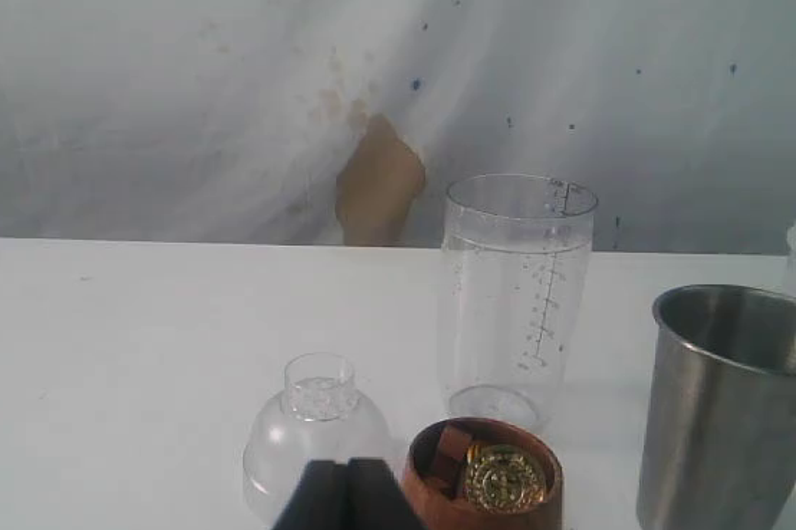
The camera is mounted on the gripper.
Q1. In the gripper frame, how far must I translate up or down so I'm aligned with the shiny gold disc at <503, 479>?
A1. Go 4 inches down.

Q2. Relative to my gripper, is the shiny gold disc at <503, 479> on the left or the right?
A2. My answer: right.

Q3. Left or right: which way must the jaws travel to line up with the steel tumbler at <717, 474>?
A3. Going by the photo, right.

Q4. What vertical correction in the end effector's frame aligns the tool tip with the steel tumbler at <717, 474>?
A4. It's 5 inches down in the gripper's frame.

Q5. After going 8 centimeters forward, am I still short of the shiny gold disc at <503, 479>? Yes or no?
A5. Yes

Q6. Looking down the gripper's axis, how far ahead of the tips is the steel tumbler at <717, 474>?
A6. About 7 inches.

